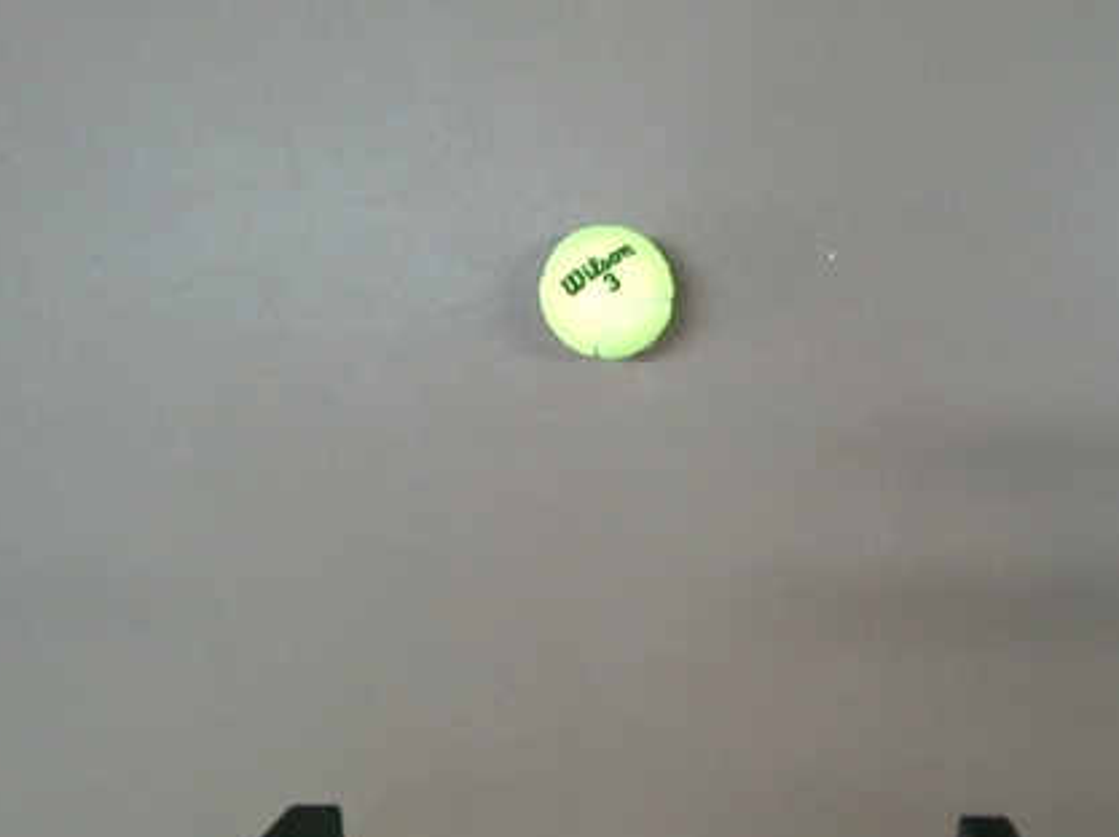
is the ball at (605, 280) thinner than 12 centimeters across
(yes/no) yes
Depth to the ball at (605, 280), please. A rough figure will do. 52 centimeters
